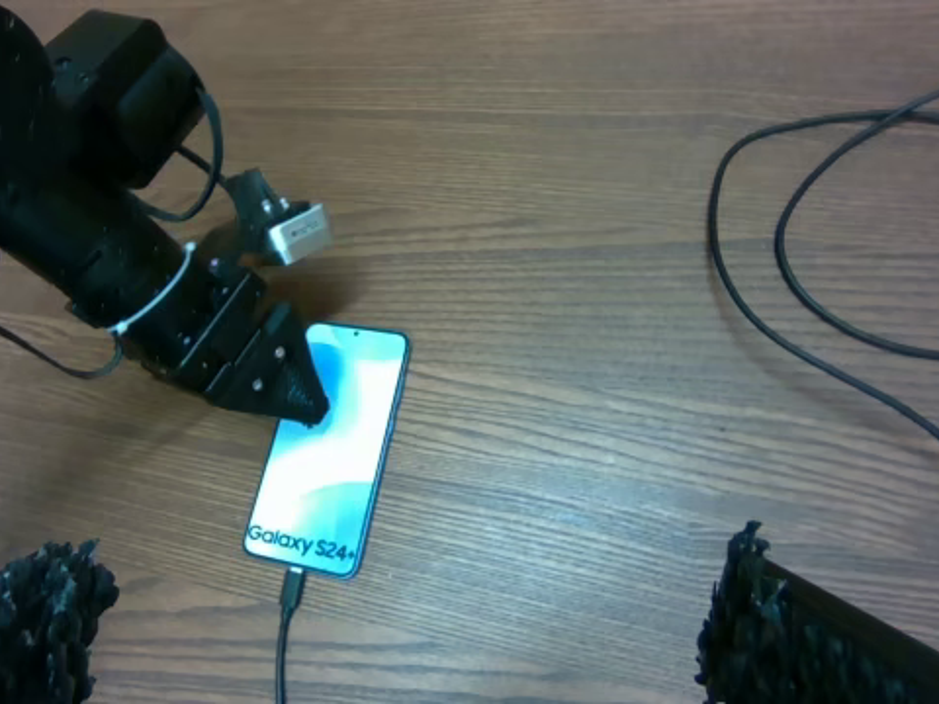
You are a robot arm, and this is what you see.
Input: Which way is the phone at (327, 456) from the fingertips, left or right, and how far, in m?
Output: About 0.054 metres to the left, I think.
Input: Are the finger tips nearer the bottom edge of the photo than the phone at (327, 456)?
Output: Yes.
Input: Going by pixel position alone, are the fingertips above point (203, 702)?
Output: Yes.
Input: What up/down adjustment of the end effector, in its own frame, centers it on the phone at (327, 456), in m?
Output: You'd move 0.157 metres down.
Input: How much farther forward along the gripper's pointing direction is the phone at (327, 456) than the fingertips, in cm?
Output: About 26.5 centimetres along the axis.
